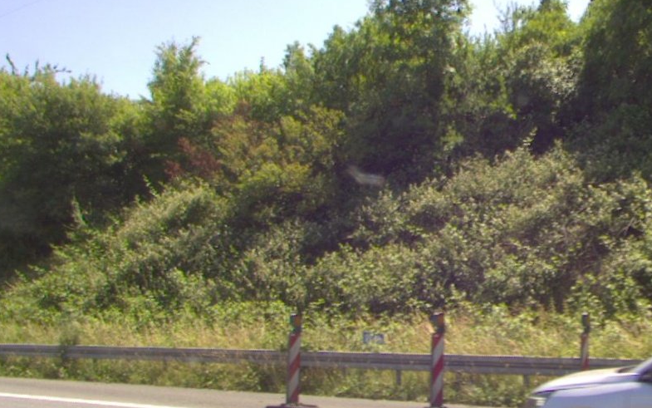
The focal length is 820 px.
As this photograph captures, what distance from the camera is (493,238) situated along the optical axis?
20.5m

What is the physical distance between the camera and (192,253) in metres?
26.1

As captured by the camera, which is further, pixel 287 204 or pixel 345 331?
pixel 287 204

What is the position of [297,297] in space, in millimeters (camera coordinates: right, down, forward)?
(-730, 2402, 21915)

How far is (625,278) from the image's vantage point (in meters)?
16.1

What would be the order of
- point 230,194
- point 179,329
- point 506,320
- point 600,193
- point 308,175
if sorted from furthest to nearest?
point 230,194 → point 308,175 → point 179,329 → point 600,193 → point 506,320

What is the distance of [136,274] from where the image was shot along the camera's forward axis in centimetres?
2716

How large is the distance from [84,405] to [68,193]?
21.9 metres

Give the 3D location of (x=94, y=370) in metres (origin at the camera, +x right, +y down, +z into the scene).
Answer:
(-5.51, 3.87, 20.32)

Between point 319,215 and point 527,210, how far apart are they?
835cm

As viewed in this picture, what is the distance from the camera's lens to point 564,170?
20.1 meters

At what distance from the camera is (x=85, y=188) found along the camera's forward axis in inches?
1385

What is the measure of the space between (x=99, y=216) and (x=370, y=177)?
1400 cm

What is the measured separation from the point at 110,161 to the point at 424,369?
77.2 ft

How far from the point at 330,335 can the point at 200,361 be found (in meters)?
2.94

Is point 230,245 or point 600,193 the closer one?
point 600,193

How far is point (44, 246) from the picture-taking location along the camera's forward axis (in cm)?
3768

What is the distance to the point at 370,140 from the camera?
1059 inches

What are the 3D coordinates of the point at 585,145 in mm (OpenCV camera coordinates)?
(7375, -1629, 22696)

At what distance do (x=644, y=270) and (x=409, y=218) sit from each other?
8721 mm

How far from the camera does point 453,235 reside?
71.2 feet

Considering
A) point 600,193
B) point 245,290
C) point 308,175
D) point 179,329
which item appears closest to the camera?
point 600,193

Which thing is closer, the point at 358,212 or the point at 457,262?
the point at 457,262
